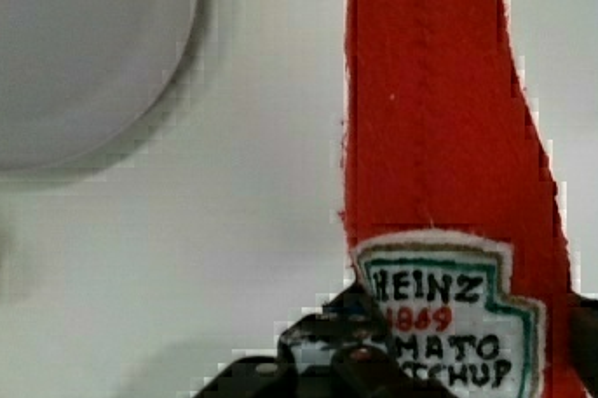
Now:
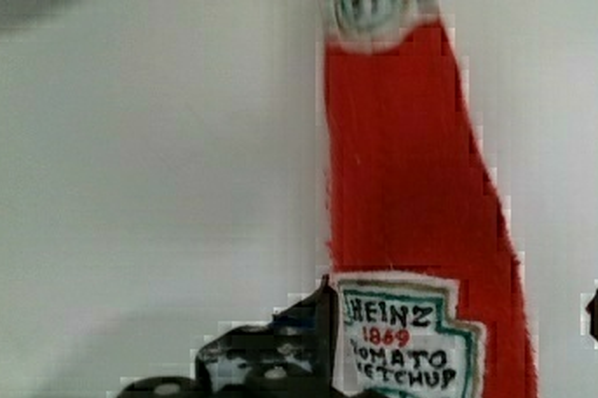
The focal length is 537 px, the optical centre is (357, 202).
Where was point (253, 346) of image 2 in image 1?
on the gripper
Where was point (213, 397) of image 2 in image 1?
on the gripper
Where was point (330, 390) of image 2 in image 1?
on the gripper
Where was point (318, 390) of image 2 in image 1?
on the gripper
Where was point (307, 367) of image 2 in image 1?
on the gripper
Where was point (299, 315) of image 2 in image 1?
on the gripper
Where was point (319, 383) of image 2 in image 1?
on the gripper
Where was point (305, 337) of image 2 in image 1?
on the gripper
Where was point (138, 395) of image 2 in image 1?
on the gripper
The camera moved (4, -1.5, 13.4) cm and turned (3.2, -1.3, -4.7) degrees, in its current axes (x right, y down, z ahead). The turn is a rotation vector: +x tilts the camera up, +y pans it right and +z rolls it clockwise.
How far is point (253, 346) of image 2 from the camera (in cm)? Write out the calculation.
Same point in image 1: it moves with the camera, so can't triangulate
Estimated depth ≈ 11.8 cm
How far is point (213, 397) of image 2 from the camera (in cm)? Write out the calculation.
Same point in image 1: it moves with the camera, so can't triangulate
Estimated depth ≈ 10.0 cm
